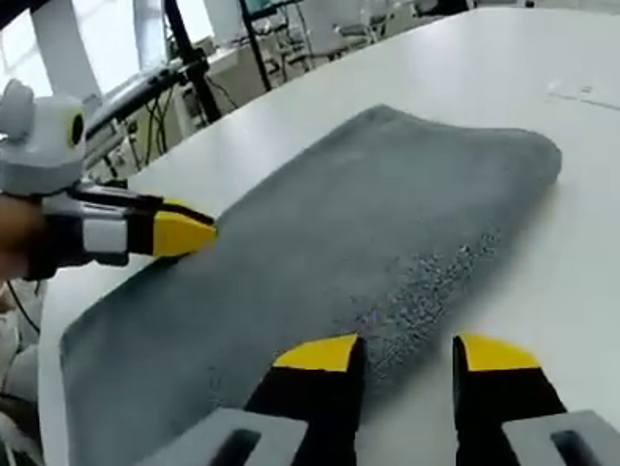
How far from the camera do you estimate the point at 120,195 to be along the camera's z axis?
239 millimetres

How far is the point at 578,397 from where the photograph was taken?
0.085 meters

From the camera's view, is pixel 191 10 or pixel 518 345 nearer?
pixel 518 345

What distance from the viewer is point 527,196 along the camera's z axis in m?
0.143

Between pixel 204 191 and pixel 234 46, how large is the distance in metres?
2.139

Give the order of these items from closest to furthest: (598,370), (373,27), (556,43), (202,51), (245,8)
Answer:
1. (598,370)
2. (556,43)
3. (202,51)
4. (245,8)
5. (373,27)

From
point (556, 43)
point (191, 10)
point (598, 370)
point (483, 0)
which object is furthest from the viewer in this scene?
point (191, 10)

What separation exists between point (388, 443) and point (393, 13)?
3.553 meters

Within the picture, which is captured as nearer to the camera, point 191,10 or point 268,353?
point 268,353

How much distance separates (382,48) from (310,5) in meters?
4.482

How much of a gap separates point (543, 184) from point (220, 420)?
0.593ft

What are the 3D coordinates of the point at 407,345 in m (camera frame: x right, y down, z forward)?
(0.036, 0.044, 0.121)

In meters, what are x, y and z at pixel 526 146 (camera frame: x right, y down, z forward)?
(0.125, -0.049, 0.160)

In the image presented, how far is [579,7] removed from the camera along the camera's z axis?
1335 millimetres

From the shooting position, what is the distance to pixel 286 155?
0.327 m

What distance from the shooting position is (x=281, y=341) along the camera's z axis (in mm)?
137

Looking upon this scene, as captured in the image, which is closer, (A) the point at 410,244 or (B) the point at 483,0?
(A) the point at 410,244

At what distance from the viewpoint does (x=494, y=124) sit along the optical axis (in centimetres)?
23.7

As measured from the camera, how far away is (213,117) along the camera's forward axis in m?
0.758

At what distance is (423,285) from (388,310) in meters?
0.018

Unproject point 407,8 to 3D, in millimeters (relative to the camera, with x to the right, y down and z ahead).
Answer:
(814, -2100, 2517)

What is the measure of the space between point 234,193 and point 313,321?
0.643 ft

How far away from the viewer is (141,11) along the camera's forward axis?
573 mm
